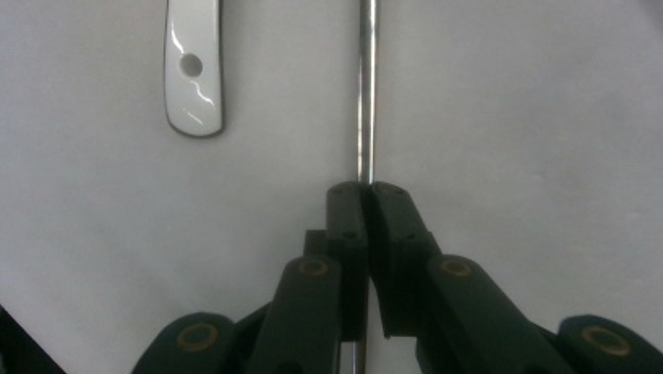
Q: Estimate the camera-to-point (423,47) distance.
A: 10.6 centimetres
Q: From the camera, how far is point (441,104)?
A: 10.8 centimetres
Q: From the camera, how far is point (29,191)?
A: 11.2 centimetres
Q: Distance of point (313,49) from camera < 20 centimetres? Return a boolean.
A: true
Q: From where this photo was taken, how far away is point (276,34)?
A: 10.6 centimetres
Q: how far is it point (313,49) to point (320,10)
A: 1.2 centimetres
